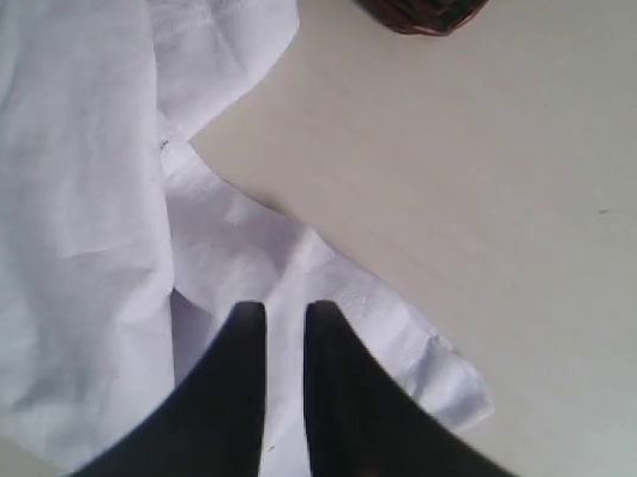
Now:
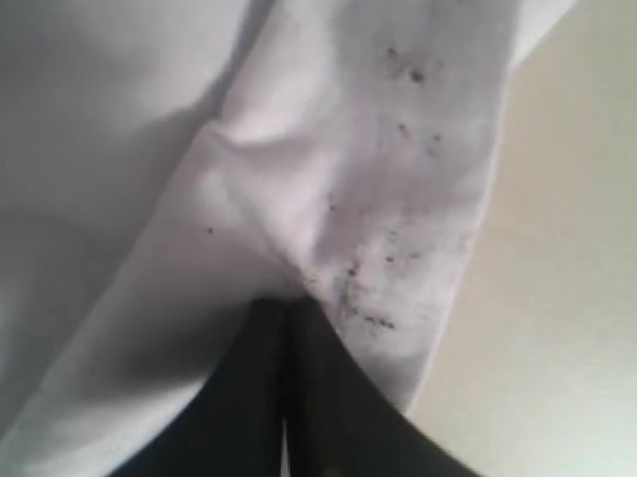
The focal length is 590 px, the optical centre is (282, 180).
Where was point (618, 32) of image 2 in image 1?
[214, 137]
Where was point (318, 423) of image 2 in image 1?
on the gripper
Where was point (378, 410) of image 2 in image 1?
on the gripper
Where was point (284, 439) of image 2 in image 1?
on the gripper
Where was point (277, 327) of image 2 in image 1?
on the gripper
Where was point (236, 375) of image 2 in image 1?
on the gripper
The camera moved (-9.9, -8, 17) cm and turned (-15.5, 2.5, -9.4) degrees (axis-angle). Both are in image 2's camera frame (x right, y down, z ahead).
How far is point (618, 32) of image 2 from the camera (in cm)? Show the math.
Match in image 1: (214, 137)
Lens distortion: small
With the camera's turn undone = (214, 137) rotated by (15.5, -2.5, 9.4) degrees = (205, -45)
Parallax in x = 205 - 618 = -413 px
Pixels from centre = 205 - 282 = -77 px
Depth = (focal length × move right - pixels from centre × move ahead) / parallax = (590 × (-9.9) - (-77) × 17) / (-413) = (-5841 - (-1309)) / (-413) = -4532 / (-413) = 11.0 cm
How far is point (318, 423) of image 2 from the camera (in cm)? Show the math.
Match in image 1: it moves with the camera, so can't triangulate
Estimated depth ≈ 7.5 cm
